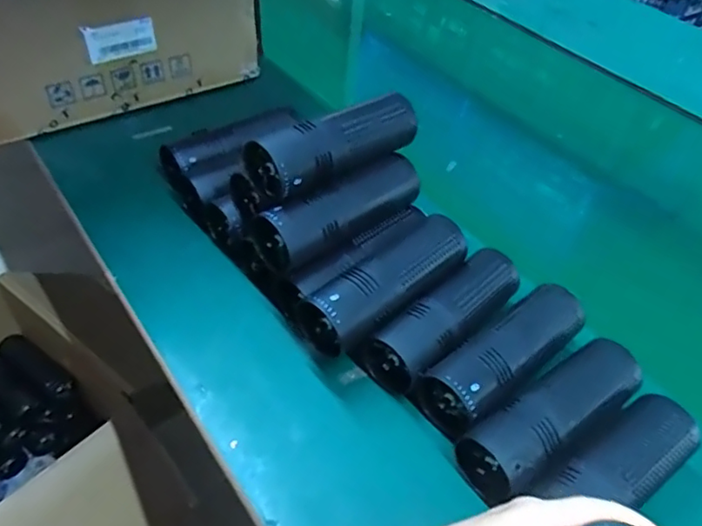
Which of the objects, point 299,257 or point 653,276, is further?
point 653,276

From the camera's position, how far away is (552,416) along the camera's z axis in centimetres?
42.8

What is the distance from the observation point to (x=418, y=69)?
2.110m

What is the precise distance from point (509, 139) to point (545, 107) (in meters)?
0.167

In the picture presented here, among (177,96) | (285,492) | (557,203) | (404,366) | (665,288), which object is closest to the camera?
(285,492)

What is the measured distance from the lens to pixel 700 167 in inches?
67.95

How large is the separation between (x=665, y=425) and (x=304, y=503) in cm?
27.0

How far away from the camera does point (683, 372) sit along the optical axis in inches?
64.73

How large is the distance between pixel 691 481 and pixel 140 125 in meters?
1.525

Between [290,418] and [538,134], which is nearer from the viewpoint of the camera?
[290,418]

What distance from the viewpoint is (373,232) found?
556 mm

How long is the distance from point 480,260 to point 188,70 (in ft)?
1.624

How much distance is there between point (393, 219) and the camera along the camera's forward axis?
56.7cm

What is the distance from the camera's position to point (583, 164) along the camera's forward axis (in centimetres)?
203.5

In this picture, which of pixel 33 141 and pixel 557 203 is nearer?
pixel 33 141

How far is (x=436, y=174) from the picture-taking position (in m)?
2.347

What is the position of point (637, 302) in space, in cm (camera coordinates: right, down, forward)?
(88.5, 12.4, 177.8)

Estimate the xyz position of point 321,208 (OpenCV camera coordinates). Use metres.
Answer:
(-0.025, -0.047, 0.499)

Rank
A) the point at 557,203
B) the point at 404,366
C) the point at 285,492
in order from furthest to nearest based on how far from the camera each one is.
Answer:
1. the point at 557,203
2. the point at 404,366
3. the point at 285,492

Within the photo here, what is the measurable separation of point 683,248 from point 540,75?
780 mm

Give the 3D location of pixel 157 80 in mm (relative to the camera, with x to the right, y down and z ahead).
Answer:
(-253, -239, 766)

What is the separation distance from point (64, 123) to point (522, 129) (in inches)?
69.07

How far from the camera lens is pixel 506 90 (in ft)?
6.938
